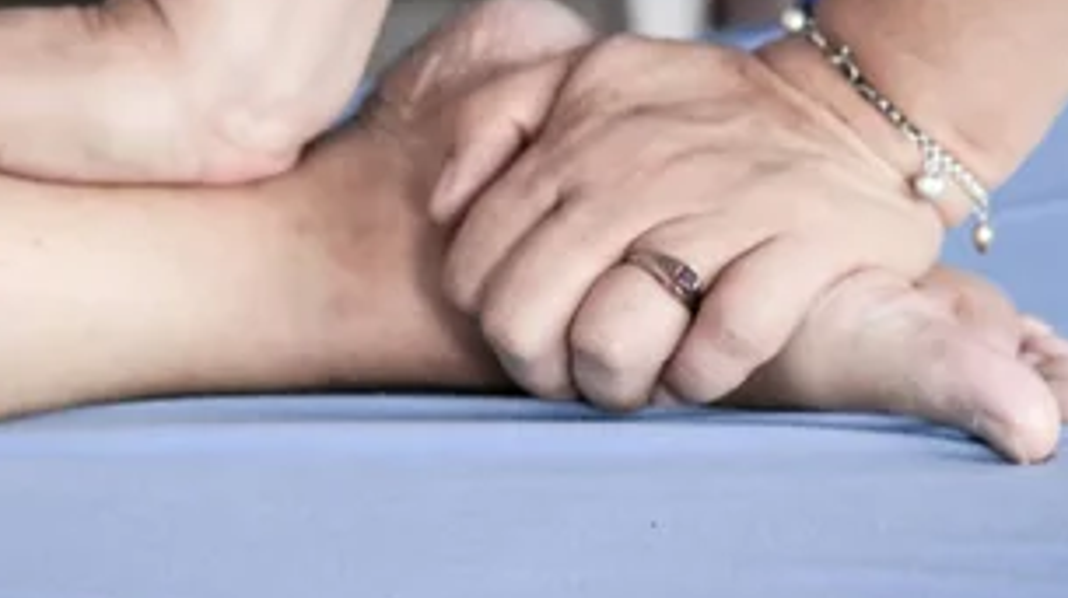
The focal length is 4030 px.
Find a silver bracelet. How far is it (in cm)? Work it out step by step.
Pixel: (922, 141)
Opposite edges: (793, 8), (992, 243)
Size in pixels = √((992 − 793)² + (243 − 8)²) = 308 px
Physical size ≈ 8.0 cm
Distance from the camera = focal length × physical size ÷ size in pixels = 4030 × 8.0 ÷ 308 = 104.7 cm
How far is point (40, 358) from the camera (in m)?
1.100
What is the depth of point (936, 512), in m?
0.974
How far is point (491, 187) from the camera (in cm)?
107.4
